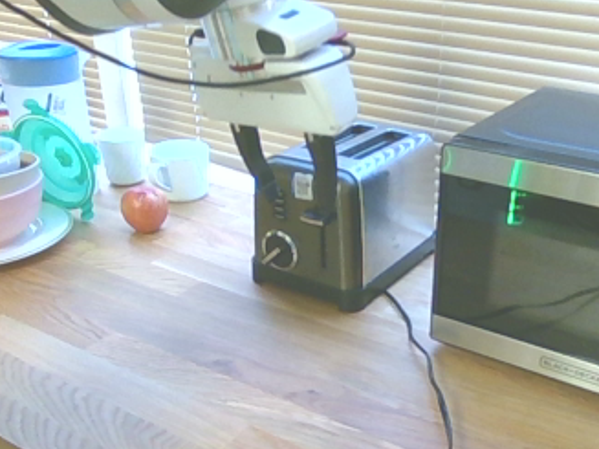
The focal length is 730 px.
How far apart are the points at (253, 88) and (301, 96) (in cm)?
6.5
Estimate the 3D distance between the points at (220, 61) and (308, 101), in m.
0.115
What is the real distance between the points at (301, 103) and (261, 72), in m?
0.054
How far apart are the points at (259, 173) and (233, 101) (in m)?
0.086
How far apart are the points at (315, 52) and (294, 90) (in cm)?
4.7
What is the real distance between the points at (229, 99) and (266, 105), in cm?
5.4
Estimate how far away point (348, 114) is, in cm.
68.0
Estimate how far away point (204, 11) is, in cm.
58.8
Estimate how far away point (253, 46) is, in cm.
65.8
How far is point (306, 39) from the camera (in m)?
0.637
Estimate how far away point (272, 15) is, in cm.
65.1
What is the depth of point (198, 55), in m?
0.744
